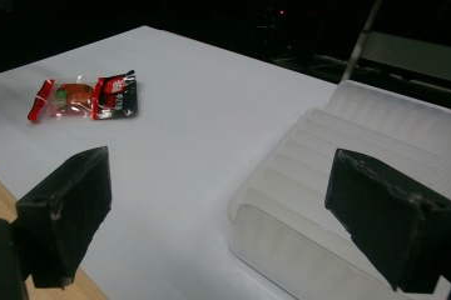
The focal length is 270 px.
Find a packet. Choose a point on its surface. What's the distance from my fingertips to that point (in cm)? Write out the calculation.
Where the fingertips would meet: pixel (212, 170), depth ≈ 11.2 cm
Packet: pixel (98, 98), depth ≈ 42.3 cm
Ahead = object depth - fingertip depth = 42.3 - 11.2 = 31.1 cm
Right of the fingertips ≈ -15.3 cm
Down from the fingertips ≈ -9.1 cm
Distance = sqrt(ahead^2 + right^2 + down^2) = sqrt(31.1^2 + (-15.3)^2 + (-9.1)^2) = 35.8 cm
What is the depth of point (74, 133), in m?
0.386
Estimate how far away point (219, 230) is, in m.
0.270
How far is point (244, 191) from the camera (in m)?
0.235
